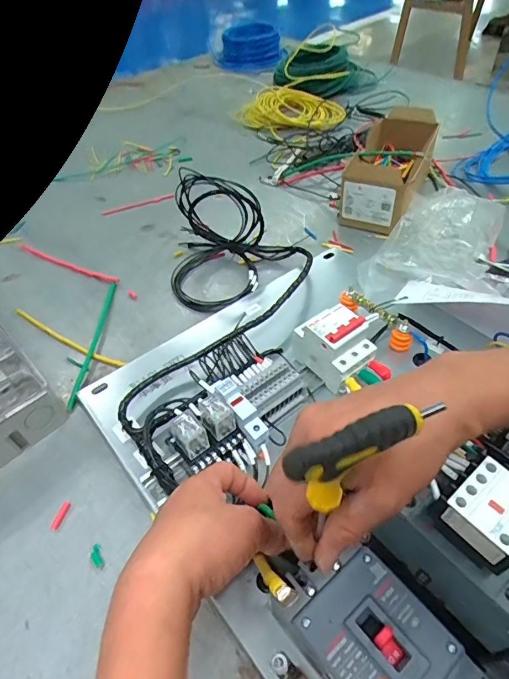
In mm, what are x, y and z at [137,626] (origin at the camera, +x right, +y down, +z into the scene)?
(-57, 138, 210)

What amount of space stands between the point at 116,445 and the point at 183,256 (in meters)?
0.325

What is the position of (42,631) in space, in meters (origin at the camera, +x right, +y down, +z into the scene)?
(-0.176, 0.243, 0.362)

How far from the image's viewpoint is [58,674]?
34.1cm

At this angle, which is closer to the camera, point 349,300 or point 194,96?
point 349,300

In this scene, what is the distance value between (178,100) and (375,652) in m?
1.249

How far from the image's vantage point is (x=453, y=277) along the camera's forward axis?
0.524 metres

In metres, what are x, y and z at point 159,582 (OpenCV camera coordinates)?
(-0.050, 0.127, 0.227)

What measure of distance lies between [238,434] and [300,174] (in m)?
0.582

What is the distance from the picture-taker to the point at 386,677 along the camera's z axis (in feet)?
0.864

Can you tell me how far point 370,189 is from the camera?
65.8 centimetres

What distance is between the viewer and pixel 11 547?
0.406 metres

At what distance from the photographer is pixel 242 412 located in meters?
0.409

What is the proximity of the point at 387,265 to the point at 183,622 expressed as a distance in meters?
0.474

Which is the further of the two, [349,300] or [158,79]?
[158,79]

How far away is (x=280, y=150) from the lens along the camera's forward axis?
0.873 metres

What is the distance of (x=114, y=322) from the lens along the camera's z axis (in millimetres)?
596

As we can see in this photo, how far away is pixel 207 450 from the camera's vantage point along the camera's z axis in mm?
412

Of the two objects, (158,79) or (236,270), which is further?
(158,79)

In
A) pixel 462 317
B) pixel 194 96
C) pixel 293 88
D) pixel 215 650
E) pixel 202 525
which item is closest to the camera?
pixel 202 525

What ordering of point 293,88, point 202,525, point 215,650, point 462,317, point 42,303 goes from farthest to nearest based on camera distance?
1. point 293,88
2. point 42,303
3. point 462,317
4. point 215,650
5. point 202,525

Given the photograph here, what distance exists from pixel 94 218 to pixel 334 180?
44.1 centimetres

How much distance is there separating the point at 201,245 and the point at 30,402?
0.357m
